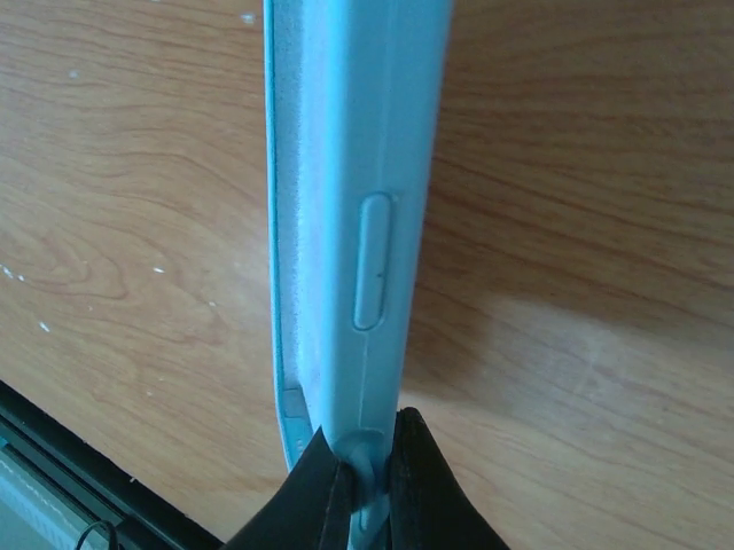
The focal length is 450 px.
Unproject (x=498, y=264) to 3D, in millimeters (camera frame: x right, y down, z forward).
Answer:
(35, -2, 118)

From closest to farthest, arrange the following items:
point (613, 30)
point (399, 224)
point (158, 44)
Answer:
point (399, 224) < point (613, 30) < point (158, 44)

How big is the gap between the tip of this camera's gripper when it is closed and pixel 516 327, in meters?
0.05

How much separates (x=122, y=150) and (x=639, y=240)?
0.18m

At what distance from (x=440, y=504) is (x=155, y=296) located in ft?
0.59

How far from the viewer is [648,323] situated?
4.13 inches

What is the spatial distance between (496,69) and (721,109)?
4.5cm

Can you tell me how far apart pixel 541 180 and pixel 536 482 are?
3.55 inches

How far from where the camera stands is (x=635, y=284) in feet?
0.34

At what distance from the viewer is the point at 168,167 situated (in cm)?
17.0

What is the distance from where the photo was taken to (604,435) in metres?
0.12

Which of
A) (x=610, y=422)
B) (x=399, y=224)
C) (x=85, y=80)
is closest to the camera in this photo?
(x=399, y=224)

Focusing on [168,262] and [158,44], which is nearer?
[158,44]

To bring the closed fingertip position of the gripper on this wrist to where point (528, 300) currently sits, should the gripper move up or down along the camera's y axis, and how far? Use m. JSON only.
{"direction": "up", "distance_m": 0.025}

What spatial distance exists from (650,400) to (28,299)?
31.7 centimetres

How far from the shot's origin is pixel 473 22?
0.336ft

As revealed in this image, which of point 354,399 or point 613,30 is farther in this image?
point 613,30

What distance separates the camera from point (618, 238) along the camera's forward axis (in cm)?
10.2

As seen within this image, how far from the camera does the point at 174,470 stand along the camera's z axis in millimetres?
243

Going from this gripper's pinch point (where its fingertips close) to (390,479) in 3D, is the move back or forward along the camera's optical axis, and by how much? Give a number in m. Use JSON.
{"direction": "back", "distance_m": 0.023}

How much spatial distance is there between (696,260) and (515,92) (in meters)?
0.05

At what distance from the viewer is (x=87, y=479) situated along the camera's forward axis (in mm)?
300

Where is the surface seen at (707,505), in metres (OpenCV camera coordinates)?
(0.085, 0.059, 0.112)

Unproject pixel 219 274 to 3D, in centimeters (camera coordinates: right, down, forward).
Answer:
(-5.7, 0.1, 17.4)

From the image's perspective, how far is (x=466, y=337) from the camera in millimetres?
129

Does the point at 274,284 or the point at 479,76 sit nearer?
the point at 479,76

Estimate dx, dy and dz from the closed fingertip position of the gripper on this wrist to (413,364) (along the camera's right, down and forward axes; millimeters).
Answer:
(13, -4, 46)
